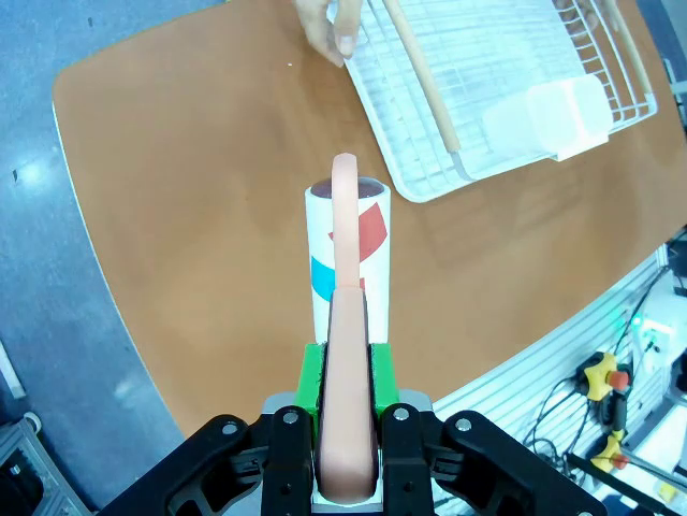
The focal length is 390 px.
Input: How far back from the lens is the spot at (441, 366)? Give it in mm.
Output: about 502 mm
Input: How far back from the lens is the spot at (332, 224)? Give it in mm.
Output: about 168 mm
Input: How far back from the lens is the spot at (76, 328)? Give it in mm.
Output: about 1070 mm
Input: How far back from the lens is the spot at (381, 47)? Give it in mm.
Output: about 444 mm
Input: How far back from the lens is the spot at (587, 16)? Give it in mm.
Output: about 534 mm
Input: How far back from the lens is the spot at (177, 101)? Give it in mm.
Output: about 395 mm
